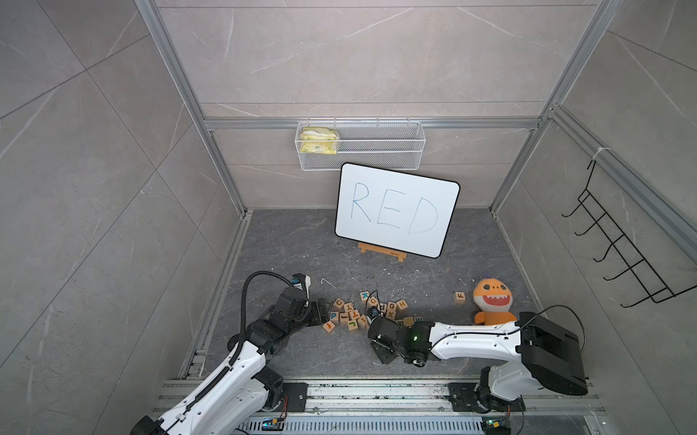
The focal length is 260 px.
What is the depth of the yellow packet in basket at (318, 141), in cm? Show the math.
Opposite edges: (300, 141), (337, 141)
Real size ≈ 12.3 cm
Apparent size = 337 − 300 = 37 px
Depth = focal length × real size ÷ apparent size = 260 × 12.3 ÷ 37 = 86.4 cm
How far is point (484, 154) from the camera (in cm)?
105.8
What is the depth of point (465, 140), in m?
1.007
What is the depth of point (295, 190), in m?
1.177
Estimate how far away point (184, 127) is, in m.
0.876
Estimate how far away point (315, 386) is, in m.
0.781
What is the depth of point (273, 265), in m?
1.041
